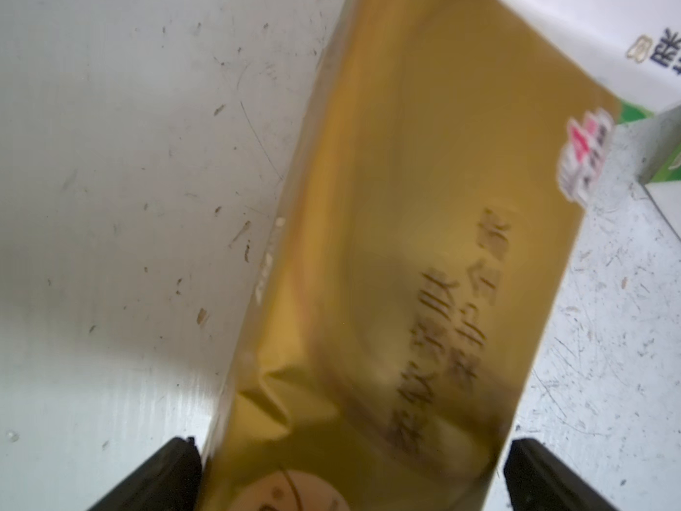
Prompt: How far past the fingertips, in the pointing direction, is the gold tissue pack located at (419, 232)? Tell me briefly.
Response: 0.4 in or so.

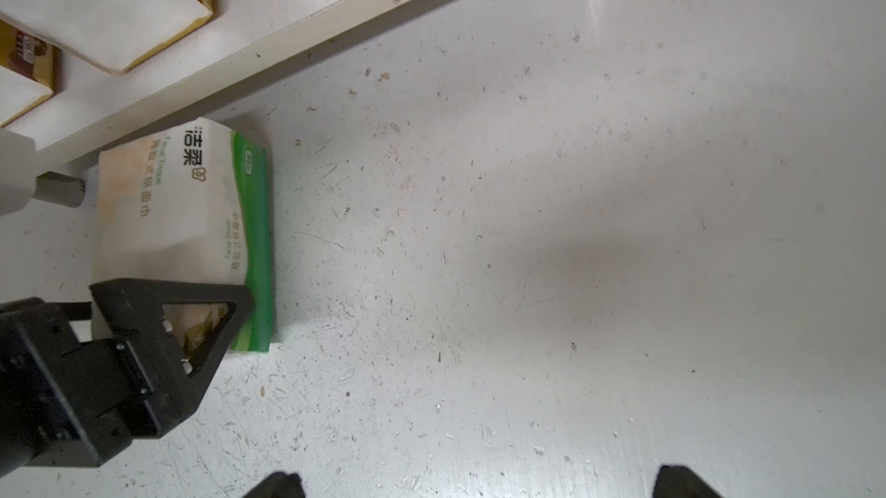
Prompt: How far past the fingertips, in the pointing direction, is the white tissue pack? Tell me briefly.
Response: 5.7 in or so.

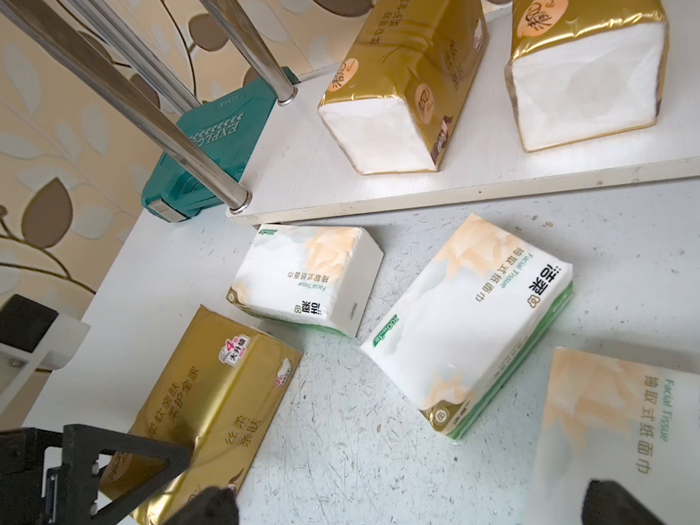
Prompt: How far past the fingertips, in the pointing direction, is the white pack located at (633, 462)? Tell me briefly.
Response: 2.7 in or so.

